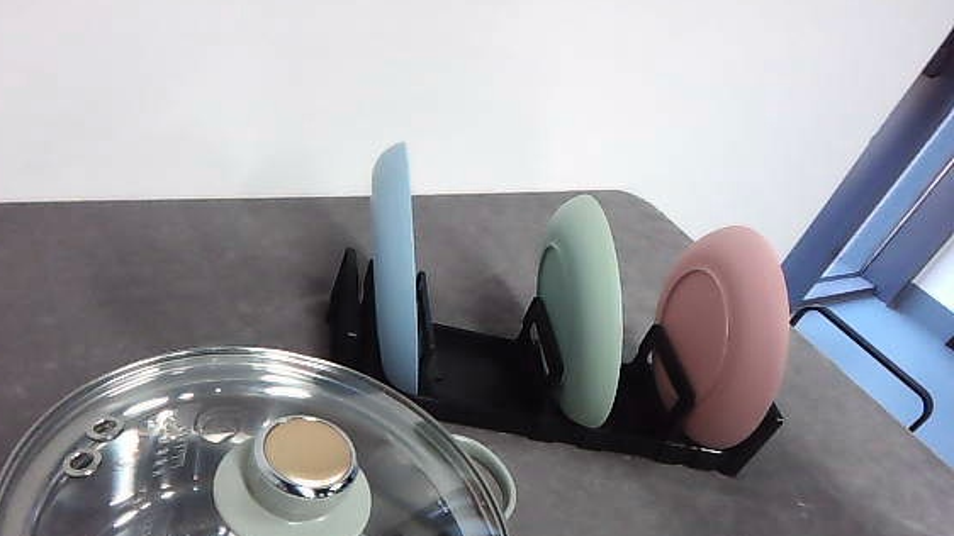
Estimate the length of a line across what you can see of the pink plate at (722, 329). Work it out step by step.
Physical size ≈ 19.2 cm
Edge pixels: (721, 229), (721, 448)
Size in the image = 448 - 229 = 219 px
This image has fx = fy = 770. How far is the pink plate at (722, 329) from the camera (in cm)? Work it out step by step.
Depth = focal length × physical size / size in the image = 770 × 19.2 / 219 = 67.5 cm
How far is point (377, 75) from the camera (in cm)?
80.6
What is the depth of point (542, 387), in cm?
68.4
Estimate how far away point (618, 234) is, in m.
1.059
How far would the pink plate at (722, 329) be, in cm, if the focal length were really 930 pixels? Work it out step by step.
Depth = focal length × physical size / size in the image = 930 × 19.2 / 219 = 81.5 cm
